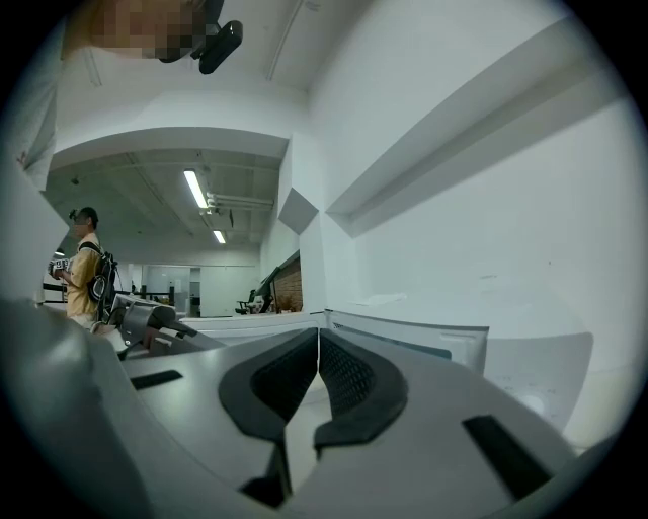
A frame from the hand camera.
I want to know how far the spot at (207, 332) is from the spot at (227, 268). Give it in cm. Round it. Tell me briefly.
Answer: Around 464 centimetres, point to point.
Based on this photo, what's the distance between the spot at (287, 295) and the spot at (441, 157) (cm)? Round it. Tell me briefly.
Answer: Close to 231 centimetres.
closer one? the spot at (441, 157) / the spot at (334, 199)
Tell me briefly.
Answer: It looks like the spot at (441, 157) is nearer.
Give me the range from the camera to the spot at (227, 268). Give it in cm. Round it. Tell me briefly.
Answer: It's about 414 centimetres away.
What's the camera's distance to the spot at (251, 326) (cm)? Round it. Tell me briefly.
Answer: Approximately 31 centimetres.
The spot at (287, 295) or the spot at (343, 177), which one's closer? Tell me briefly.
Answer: Pretty sure it's the spot at (343, 177).
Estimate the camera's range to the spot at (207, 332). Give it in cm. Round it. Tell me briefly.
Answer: Close to 27 centimetres.
